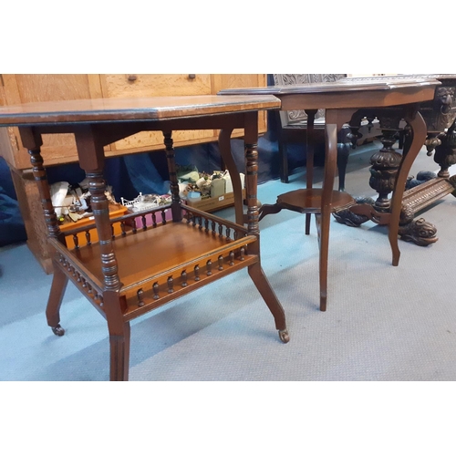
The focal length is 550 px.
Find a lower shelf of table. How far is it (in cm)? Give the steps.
Pixel: (158, 264)
Edges: (68, 275), (256, 250)
Size in the image = √((256 − 68)² + (275 − 250)²) = 190 px
Real size ≈ 53.7 cm
Depth = focal length × real size / size in the image = 550 × 53.7 / 190 = 155.4 cm
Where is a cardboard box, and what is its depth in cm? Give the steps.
Pixel: (214, 202)
Edges: (187, 204), (244, 196)
Size in the image = √((244 − 187)² + (204 − 196)²) = 58 px
Real size ≈ 29.3 cm
Depth = focal length × real size / size in the image = 550 × 29.3 / 58 = 277.8 cm
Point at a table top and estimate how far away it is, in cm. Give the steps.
Pixel: (341, 86)
Edges: (219, 93), (438, 80)
Size in the image = √((438 − 219)² + (93 − 80)²) = 219 px
Real size ≈ 68.4 cm
Depth = focal length × real size / size in the image = 550 × 68.4 / 219 = 171.8 cm
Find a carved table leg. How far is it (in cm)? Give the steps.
Pixel: (253, 225)
Edges: (246, 114), (285, 342)
Size in the image = √((285 − 246)² + (342 − 114)²) = 231 px
Real size ≈ 67.3 cm
Depth = focal length × real size / size in the image = 550 × 67.3 / 231 = 160.2 cm
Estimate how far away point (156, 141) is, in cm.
241.1
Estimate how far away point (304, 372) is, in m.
1.584
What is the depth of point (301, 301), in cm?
191.8
